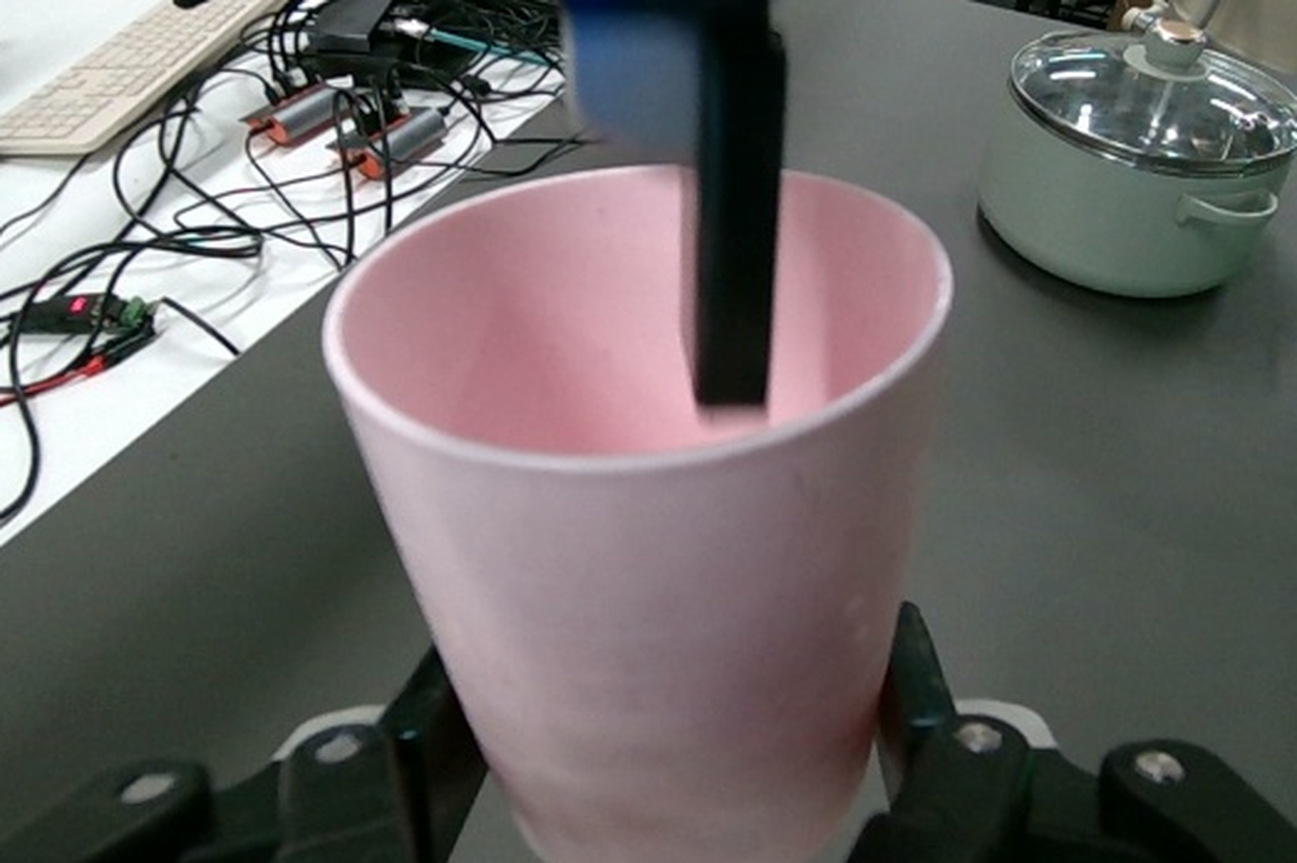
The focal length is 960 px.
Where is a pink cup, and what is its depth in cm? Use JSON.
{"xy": [655, 564], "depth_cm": 8.1}
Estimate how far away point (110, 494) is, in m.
0.596
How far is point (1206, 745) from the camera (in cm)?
52.1
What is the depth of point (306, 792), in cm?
10.6
